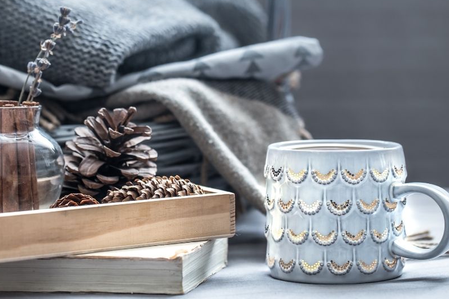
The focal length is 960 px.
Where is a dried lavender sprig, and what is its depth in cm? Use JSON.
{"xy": [46, 52], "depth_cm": 66.1}
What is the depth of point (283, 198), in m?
0.636
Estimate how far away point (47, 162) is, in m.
0.655
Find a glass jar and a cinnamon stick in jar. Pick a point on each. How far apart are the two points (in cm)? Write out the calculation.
Glass jar: pixel (17, 160), depth ≈ 64.2 cm
Cinnamon stick in jar: pixel (0, 155), depth ≈ 64.2 cm
Difference across the image ≈ 1.2 cm
Depth difference = 64.2 - 64.2 = 0.0 cm
Straight-line distance = √(difference across the image² + depth difference²) = √(1.2² + 0.0²) = 1.2 cm
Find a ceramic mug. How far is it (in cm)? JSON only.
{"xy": [344, 211], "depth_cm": 62.0}
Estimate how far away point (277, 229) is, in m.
0.642
